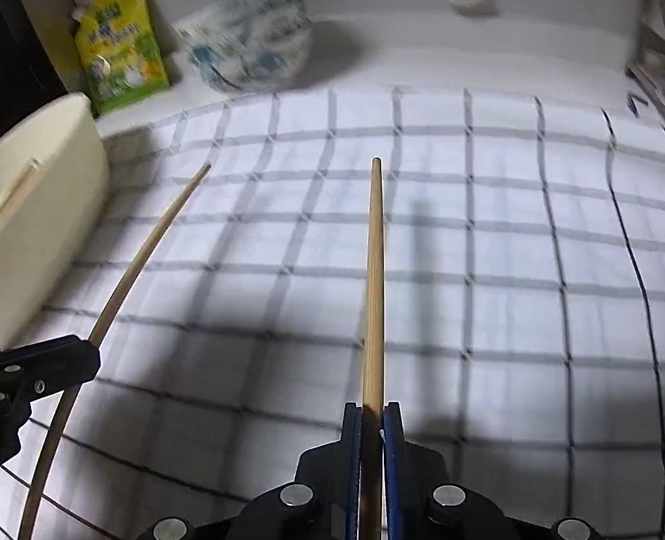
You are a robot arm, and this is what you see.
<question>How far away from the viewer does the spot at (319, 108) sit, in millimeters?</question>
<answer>273 mm</answer>
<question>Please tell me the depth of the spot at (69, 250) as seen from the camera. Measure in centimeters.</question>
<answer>25.0 cm</answer>
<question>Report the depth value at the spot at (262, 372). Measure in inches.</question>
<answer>6.9 in</answer>
